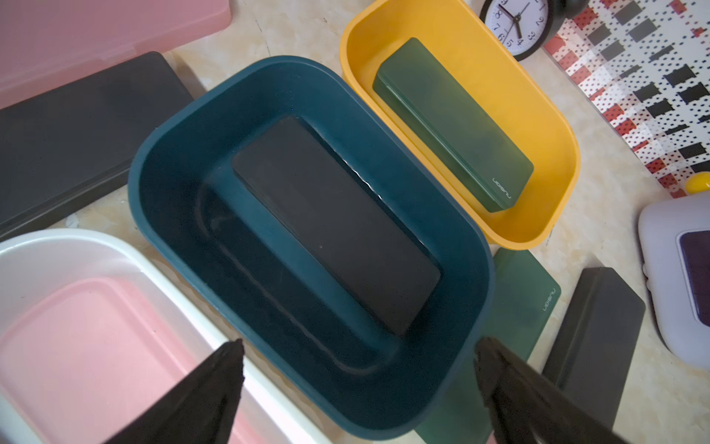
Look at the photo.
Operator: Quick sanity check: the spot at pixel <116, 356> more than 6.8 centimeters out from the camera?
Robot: Yep
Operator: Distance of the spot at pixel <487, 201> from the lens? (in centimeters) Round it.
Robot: Approximately 27 centimeters
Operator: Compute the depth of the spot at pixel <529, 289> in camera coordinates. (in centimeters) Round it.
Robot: Approximately 26 centimeters
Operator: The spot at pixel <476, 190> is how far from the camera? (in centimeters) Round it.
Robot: Approximately 27 centimeters
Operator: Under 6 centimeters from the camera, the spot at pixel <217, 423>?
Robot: Nope
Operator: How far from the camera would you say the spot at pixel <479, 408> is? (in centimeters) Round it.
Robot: Approximately 22 centimeters
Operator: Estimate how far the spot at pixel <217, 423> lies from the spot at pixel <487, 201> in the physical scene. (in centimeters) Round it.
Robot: Approximately 28 centimeters
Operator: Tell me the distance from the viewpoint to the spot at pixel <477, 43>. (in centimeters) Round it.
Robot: Approximately 26 centimeters
